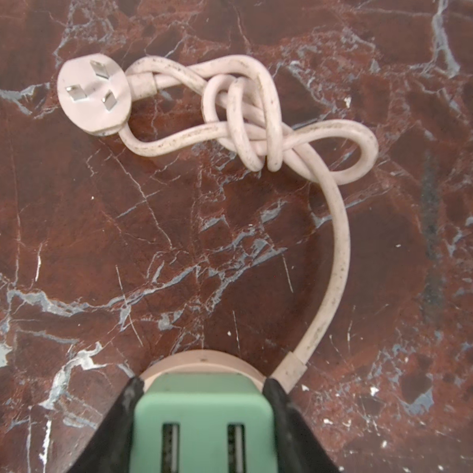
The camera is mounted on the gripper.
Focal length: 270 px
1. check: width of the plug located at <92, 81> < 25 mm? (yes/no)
no
